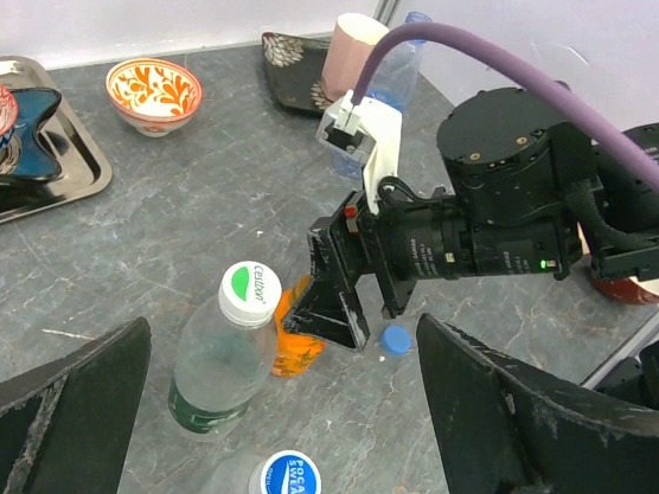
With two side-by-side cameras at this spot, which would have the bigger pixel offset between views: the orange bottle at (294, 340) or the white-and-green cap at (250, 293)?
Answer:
the white-and-green cap
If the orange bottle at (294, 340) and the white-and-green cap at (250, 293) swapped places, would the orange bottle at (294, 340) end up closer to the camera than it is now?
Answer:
yes
